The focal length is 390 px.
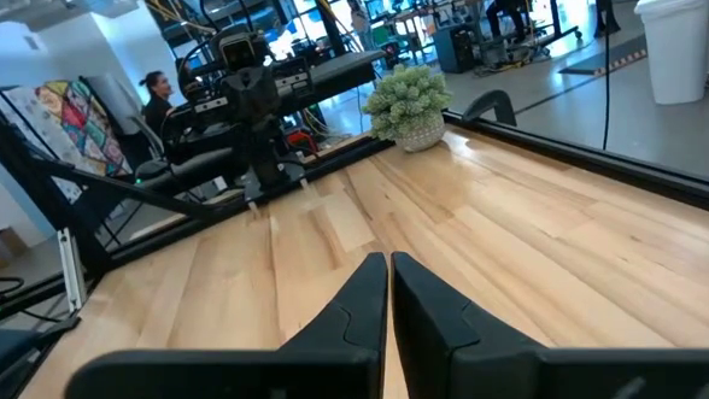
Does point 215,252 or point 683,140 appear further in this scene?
point 683,140

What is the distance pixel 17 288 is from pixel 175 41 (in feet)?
17.45

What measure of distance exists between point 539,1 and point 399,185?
543.4 cm

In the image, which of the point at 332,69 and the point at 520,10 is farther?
the point at 520,10

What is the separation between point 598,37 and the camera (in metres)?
4.56

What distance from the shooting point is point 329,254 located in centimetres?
49.3

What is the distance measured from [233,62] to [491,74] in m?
4.88

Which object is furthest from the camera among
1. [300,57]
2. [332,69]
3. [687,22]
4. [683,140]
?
[687,22]

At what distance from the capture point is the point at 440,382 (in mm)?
64

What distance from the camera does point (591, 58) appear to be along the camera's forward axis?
394.5 cm

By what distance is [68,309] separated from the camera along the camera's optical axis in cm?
64.0

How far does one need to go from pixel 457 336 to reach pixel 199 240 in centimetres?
71.4

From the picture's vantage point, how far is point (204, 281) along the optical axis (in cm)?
55.7

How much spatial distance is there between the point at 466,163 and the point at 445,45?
5259 mm

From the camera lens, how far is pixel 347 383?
0.114 feet

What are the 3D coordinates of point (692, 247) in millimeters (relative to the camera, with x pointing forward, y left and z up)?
(301, -263, -38)

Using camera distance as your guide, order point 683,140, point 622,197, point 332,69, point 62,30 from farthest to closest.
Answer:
point 62,30
point 683,140
point 332,69
point 622,197

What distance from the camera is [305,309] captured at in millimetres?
412

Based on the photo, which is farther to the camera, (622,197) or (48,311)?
(48,311)

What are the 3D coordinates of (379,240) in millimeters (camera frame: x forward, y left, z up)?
(480, -30, -50)

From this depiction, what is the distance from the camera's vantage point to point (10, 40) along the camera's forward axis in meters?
4.51

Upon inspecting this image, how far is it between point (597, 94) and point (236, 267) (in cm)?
340.3

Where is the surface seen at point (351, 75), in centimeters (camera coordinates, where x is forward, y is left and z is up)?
(105.9, 0.9, 33.7)
